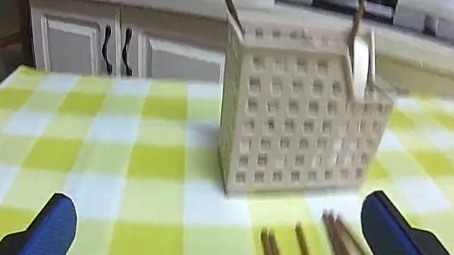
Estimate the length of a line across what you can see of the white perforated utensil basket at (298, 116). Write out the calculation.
Actual size ≈ 16.2 cm
Opposite edges: (304, 191), (309, 21)
Size in the image = √((309 − 304)² + (191 − 21)²) = 170 px
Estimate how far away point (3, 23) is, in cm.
105.1
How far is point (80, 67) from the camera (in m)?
0.950
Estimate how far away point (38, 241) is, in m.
0.084
